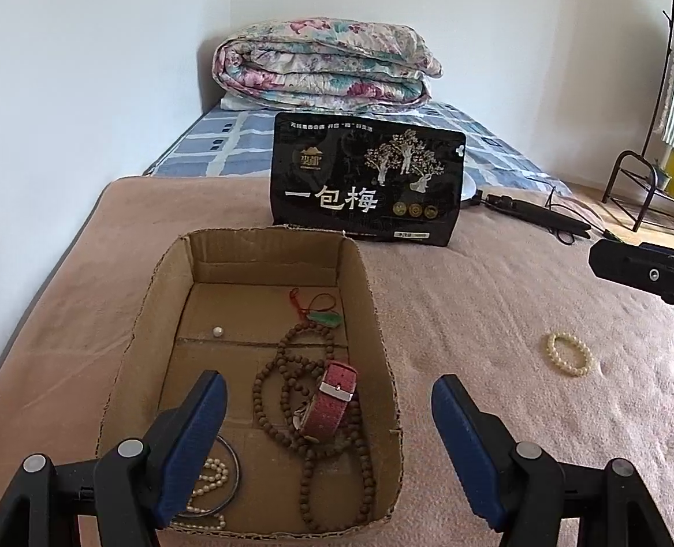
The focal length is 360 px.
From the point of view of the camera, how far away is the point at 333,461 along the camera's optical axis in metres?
0.22

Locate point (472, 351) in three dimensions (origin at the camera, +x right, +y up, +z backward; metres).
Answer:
(0.130, -0.073, -0.318)

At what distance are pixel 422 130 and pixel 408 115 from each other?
2.807ft

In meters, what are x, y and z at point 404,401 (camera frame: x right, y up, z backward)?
(0.055, -0.103, -0.271)

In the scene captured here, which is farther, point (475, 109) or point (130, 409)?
point (475, 109)

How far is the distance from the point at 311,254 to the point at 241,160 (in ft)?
1.37

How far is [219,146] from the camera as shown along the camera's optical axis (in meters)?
0.75

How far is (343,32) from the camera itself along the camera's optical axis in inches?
36.20

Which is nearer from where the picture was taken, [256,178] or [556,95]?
[256,178]

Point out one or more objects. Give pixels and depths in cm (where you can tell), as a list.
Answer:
- red watch (331, 398): 20.1 cm
- brown bead necklace (290, 378)
- pearl strand (209, 479)
- single pearl (216, 332): 29.4 cm
- black snack bag (368, 184): 42.4 cm
- cardboard box (371, 320): 26.0 cm

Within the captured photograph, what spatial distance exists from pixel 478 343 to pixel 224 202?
1.276ft

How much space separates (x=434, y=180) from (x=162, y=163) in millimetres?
562

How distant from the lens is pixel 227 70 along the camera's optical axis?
934 mm

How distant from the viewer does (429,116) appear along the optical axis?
1215mm

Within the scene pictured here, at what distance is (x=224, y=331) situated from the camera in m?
0.30

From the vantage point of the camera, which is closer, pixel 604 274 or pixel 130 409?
pixel 604 274

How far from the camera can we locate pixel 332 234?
1.109 feet

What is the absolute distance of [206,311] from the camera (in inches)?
12.63
